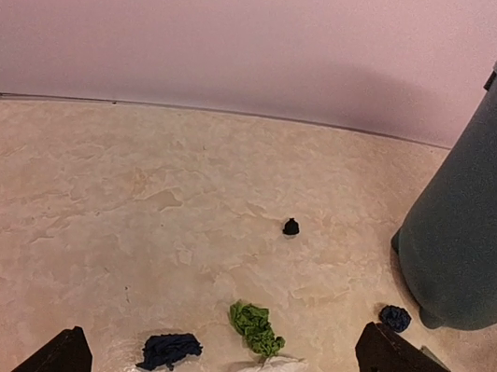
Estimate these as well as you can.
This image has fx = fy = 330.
Need to align with the dark blue scrap at (164, 349): what's my horizontal and vertical correction? (Unit: centimetres)

4.5 centimeters to the left, 14.5 centimeters down

What's the lateral misalignment of the green scrap at (249, 321) relative to the jaws? (Unit: centimetres)

2.9 centimeters to the right

Determine if the end effector, advanced 20 centimeters along its pointing direction, would still be short of the dark blue scrap at (164, 349). (Y/N)

N

Determine if the end effector, advanced 30 centimeters along its pointing direction, would still be short of the green scrap at (249, 321). (Y/N)

N

